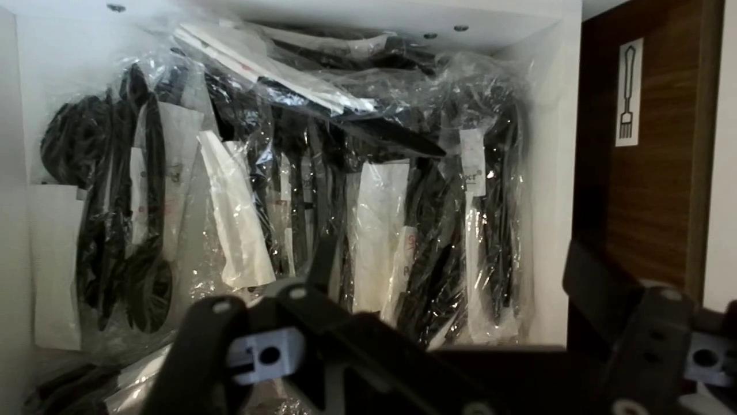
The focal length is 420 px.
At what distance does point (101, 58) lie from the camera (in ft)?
0.865

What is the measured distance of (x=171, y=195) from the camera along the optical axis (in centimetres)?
27.1

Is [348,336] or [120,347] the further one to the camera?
[120,347]

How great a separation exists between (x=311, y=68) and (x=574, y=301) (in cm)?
17.9

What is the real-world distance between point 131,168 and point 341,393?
223 mm

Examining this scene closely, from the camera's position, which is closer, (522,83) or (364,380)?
(364,380)

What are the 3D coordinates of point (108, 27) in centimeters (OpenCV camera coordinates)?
(-16.2, -11.2, 26.2)

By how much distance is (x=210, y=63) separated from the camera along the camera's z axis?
239 millimetres

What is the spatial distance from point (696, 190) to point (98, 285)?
0.373 metres

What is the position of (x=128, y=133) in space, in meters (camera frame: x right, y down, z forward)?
(-0.149, -0.046, 0.259)

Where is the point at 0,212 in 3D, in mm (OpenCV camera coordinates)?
(-210, 2, 240)

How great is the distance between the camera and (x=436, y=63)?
279mm

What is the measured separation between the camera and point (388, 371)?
81 millimetres

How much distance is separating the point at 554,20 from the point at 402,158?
0.125 m

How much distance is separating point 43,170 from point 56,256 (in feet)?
0.176

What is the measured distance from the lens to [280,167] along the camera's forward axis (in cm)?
27.0

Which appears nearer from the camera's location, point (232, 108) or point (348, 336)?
point (348, 336)

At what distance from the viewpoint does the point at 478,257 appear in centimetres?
28.5

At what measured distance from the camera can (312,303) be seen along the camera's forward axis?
0.111 meters

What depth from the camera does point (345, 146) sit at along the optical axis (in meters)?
0.276

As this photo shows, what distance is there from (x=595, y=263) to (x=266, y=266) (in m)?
0.196
